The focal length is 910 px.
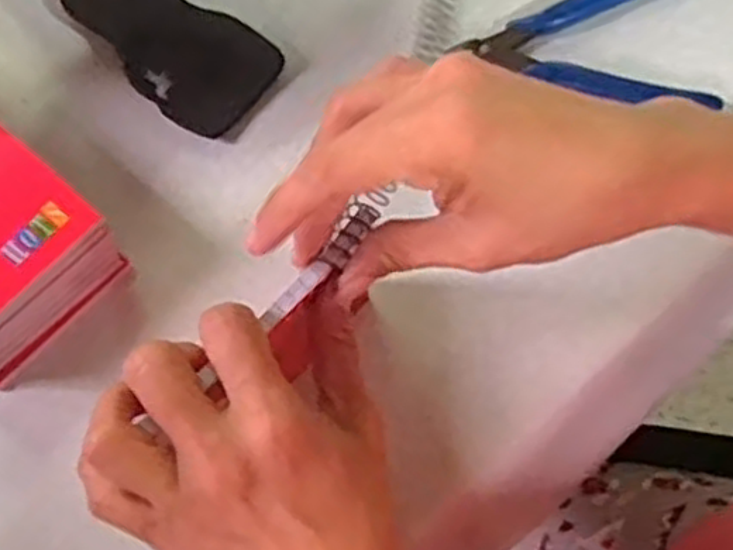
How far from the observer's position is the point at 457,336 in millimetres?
403

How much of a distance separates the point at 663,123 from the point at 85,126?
26.8 cm

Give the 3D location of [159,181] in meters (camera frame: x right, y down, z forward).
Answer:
(-0.098, -0.045, 0.422)

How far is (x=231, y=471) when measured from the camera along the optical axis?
0.945 ft

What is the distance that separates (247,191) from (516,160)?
0.568 ft

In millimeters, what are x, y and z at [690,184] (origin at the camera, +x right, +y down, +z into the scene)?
(100, -29, 299)

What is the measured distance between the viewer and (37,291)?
359 mm

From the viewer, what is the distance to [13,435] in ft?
1.23

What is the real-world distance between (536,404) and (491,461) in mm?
31

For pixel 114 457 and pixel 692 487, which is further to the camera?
pixel 692 487

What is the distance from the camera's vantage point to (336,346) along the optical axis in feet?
1.09

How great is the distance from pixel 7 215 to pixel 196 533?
0.16 metres

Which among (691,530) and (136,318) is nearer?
(136,318)

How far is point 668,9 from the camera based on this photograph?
0.46m

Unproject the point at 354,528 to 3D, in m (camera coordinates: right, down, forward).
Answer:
(-0.004, 0.083, 0.300)

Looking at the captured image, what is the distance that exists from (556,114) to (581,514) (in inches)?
11.72

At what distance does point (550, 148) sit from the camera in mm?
283

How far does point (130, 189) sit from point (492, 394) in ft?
0.62

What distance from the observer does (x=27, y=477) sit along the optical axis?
14.46 inches

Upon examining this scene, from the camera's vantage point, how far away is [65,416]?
38.0 cm

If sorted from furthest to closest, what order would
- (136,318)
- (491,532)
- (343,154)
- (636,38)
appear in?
(491,532) → (636,38) → (136,318) → (343,154)

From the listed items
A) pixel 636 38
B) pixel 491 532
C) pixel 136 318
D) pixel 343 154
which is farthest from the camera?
pixel 491 532

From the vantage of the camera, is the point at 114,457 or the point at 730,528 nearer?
the point at 114,457
